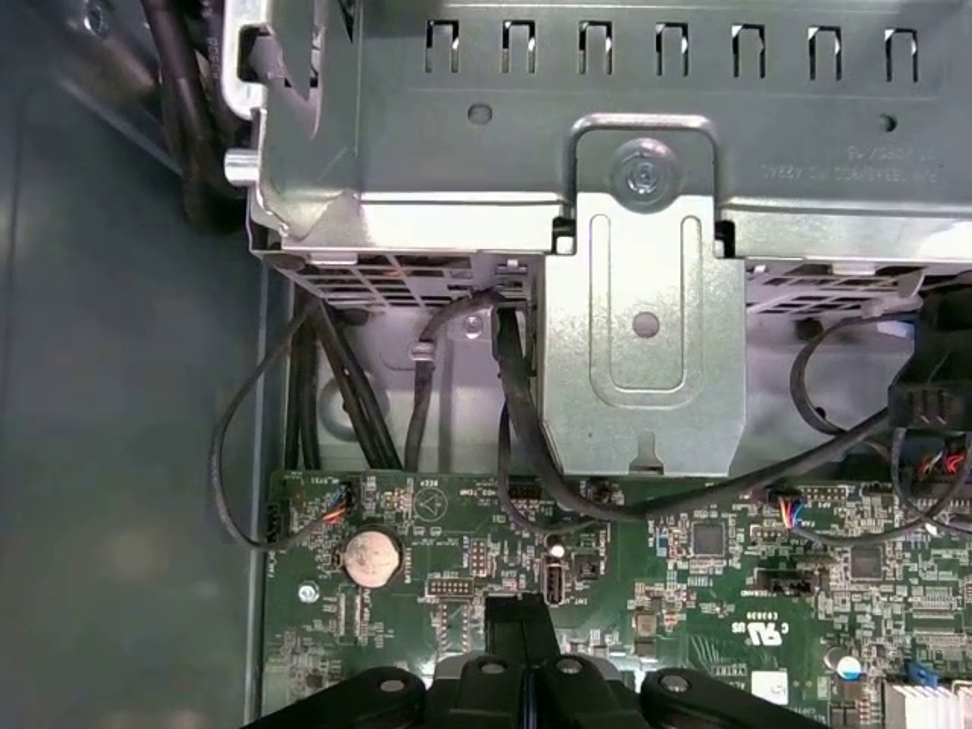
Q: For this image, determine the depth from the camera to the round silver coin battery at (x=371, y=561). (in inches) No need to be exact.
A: That's 8 in.
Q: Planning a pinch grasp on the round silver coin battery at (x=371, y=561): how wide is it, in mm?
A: Roughly 20 mm.
